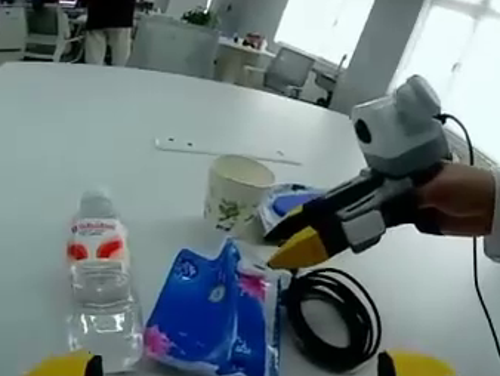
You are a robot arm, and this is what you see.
Query: Is the cup too wide for the jaws at an opening of 14 centimeters? (Y/N)
Result: N
Query: Answer down or up: on screen, which way is the cup from the bottle?
Result: up
Query: To get to the bottle, must the blue printed packet move right or left in the picture?
Result: left
Query: To reach the blue printed packet in this image, which way should the cup go vertically?
Result: down
